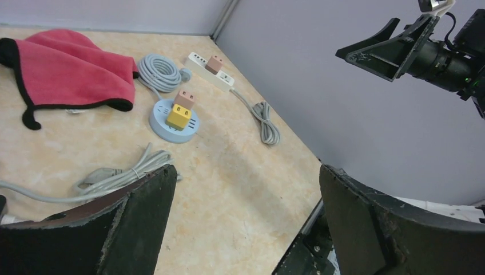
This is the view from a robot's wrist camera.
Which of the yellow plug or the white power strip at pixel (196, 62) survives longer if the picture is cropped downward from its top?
the yellow plug
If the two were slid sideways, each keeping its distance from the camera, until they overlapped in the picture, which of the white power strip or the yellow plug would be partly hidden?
the white power strip
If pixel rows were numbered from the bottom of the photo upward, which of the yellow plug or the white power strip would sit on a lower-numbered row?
the yellow plug
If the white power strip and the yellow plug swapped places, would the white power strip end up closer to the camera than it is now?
yes
